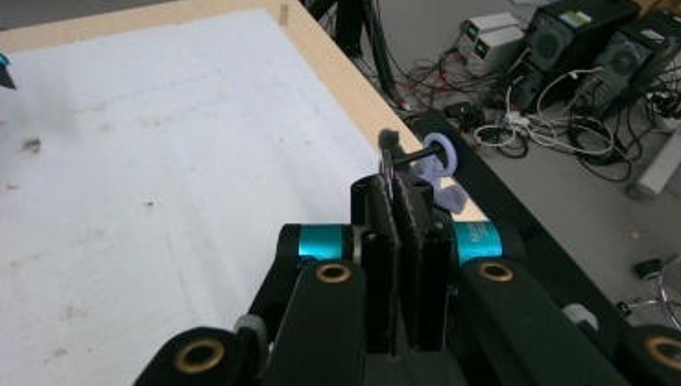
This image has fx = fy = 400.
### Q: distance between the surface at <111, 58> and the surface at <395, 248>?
About 22.7 inches apart.

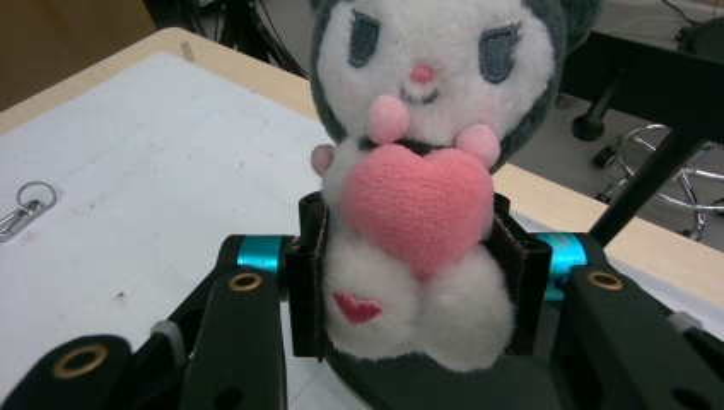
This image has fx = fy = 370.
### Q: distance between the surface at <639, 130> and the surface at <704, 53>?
About 15.8 inches apart.

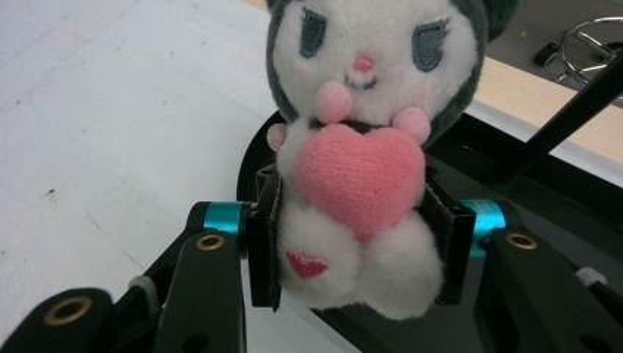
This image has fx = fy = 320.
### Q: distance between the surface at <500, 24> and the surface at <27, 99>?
About 14.9 inches apart.

